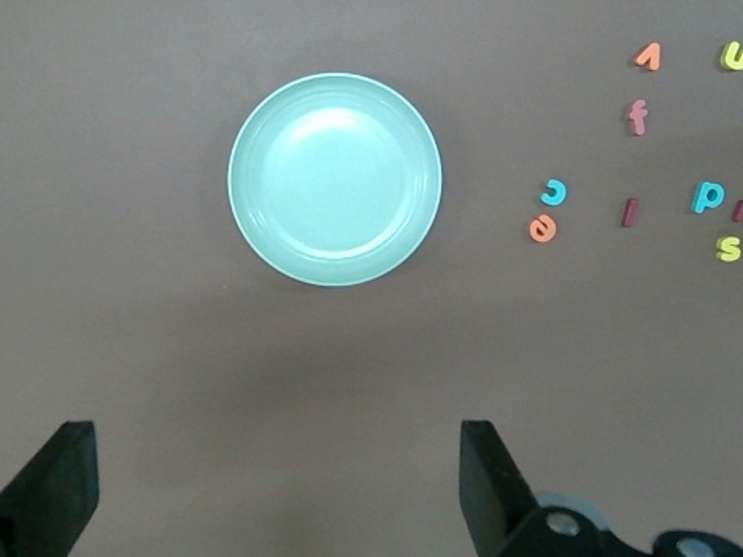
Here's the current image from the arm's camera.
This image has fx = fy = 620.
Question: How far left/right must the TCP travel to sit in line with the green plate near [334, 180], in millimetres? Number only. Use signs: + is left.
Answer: -24

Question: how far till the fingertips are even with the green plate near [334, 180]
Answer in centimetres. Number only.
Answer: 42.9

